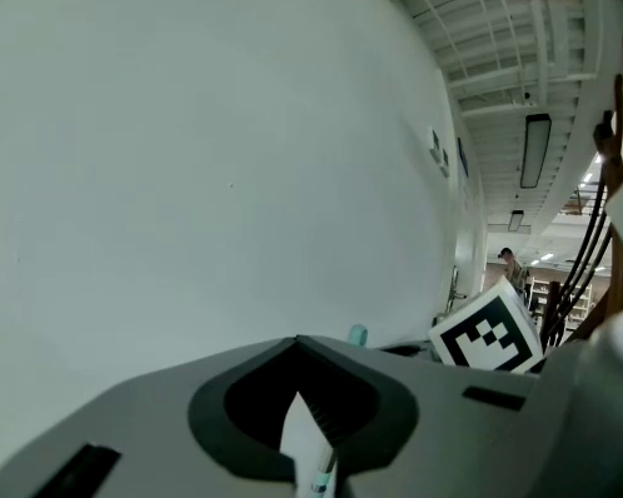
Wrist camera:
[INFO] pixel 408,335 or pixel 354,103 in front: Pixel 354,103.
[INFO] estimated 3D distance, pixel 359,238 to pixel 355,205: 4.7 cm.
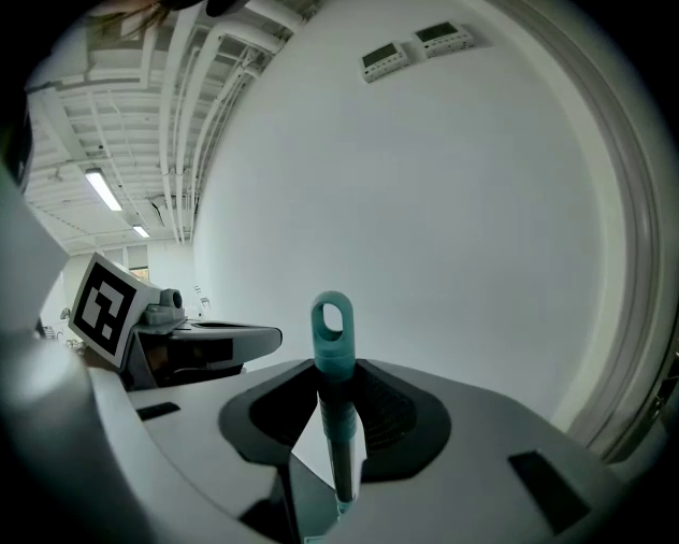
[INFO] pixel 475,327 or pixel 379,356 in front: Pixel 475,327.
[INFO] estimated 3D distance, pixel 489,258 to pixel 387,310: 14.6 cm.
